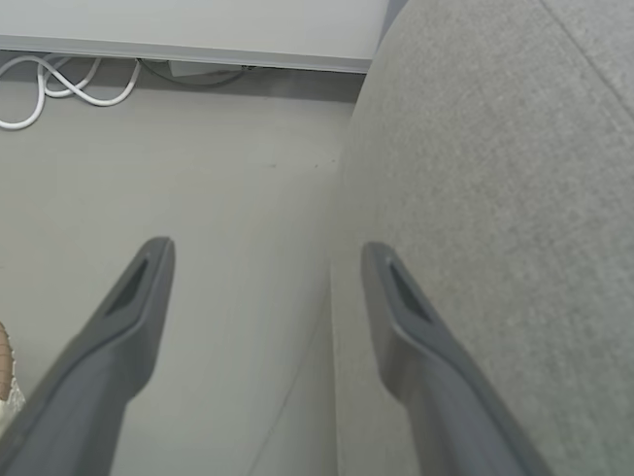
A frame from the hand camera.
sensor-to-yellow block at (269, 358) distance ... not in this picture
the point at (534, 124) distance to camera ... 150 mm
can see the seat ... yes
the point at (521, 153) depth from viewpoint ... 149 mm
